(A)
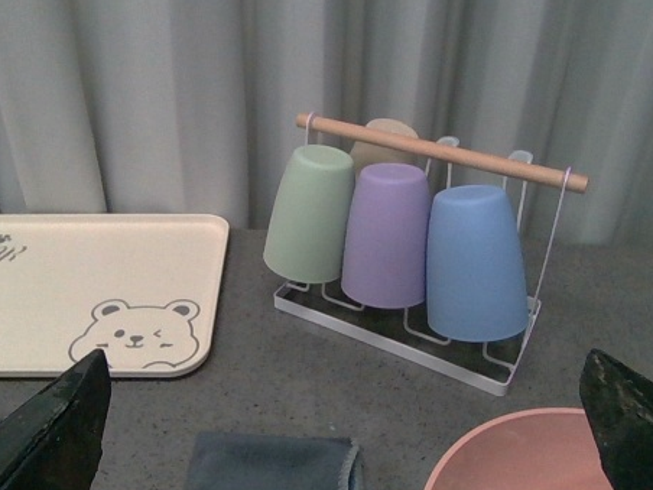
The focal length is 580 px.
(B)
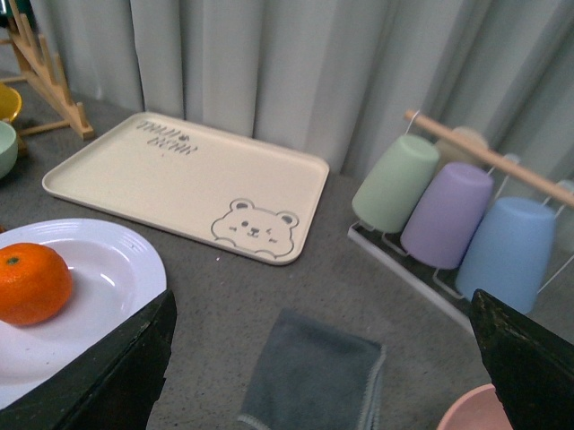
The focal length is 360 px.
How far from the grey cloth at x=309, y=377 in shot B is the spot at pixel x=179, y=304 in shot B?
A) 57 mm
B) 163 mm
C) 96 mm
B
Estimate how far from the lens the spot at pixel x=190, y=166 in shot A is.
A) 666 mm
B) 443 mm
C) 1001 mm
A
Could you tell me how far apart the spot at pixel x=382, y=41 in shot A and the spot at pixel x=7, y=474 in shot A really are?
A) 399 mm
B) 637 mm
B
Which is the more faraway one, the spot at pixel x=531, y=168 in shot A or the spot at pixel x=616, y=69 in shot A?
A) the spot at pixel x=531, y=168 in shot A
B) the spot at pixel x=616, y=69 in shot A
B
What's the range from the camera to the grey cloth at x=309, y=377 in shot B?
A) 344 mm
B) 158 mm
A
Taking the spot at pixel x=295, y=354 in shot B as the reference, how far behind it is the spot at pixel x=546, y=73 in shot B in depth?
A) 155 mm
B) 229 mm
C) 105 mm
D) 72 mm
A
